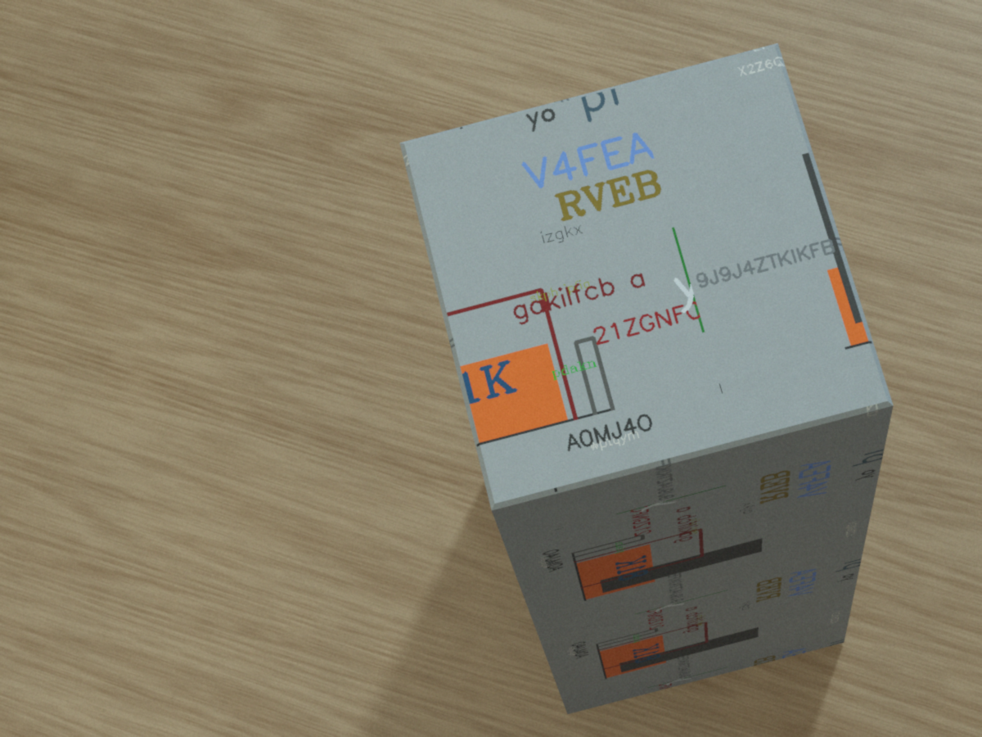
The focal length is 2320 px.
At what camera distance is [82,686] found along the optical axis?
0.575m

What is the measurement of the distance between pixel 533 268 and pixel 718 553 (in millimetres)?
82

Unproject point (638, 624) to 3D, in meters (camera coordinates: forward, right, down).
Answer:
(0.489, 0.031, 0.054)

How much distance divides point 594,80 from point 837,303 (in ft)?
0.773

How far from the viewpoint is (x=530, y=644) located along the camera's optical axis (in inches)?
22.31

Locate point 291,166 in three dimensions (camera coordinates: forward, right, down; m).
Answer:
(0.615, -0.053, -0.054)

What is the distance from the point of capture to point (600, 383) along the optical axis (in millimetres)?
390

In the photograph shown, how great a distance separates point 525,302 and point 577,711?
18.9cm

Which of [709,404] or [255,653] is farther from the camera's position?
[255,653]

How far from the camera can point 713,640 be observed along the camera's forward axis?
0.521m

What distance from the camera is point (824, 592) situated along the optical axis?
1.648 feet

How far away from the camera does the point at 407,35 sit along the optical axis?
2.048 feet

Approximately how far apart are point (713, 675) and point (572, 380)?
18.6 centimetres

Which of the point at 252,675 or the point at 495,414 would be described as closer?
the point at 495,414

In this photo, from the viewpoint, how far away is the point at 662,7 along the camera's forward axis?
0.619 m

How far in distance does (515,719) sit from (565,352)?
19.0 centimetres

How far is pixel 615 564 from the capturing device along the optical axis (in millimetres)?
438

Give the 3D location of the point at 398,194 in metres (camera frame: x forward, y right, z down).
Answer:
(0.609, -0.024, -0.046)

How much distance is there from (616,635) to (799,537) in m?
0.058

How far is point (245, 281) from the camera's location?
1.987 ft
